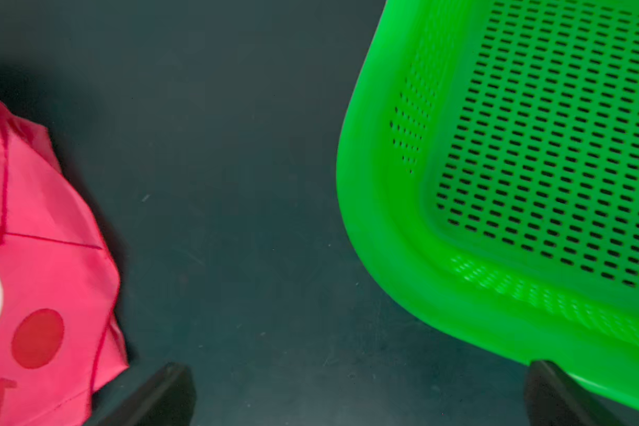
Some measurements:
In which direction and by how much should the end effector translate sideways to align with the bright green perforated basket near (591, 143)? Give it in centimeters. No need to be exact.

16 cm right

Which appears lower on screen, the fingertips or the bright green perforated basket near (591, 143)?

the fingertips

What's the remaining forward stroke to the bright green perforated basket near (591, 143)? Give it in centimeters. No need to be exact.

approximately 16 cm

